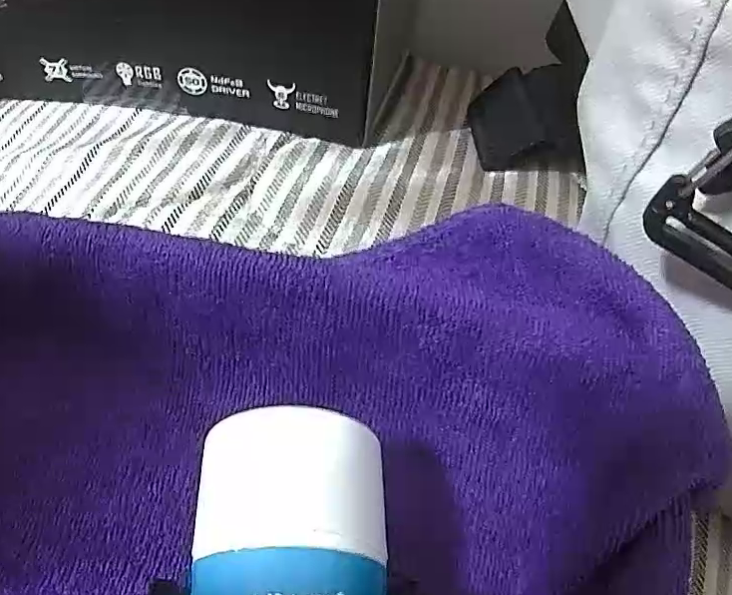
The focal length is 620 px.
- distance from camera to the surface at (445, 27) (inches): 10.3
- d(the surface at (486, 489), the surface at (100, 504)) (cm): 8.7
